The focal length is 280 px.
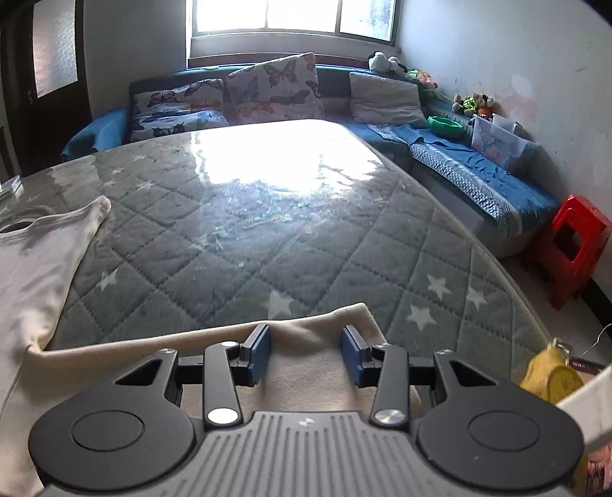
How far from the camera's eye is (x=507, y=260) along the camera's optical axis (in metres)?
1.335

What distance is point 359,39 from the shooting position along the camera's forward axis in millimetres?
2221

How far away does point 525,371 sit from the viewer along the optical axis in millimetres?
154

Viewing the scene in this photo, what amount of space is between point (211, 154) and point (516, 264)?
165.3 cm

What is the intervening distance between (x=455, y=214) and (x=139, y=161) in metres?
1.395

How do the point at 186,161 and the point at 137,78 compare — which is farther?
the point at 137,78

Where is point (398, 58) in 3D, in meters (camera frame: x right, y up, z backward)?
(0.998, 2.239, -2.350)

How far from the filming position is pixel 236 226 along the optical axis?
0.824ft

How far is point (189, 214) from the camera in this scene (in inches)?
10.41

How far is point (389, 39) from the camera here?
2276 millimetres

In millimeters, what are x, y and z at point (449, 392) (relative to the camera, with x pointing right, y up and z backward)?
(37, -33, -61)

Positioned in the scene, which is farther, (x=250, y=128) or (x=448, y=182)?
(x=448, y=182)

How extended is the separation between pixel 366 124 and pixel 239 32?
61.72 inches

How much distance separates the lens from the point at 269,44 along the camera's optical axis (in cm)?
199.1

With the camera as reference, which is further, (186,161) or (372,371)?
(186,161)

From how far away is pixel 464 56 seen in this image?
5.145 feet

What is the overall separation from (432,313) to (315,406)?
11.4 cm
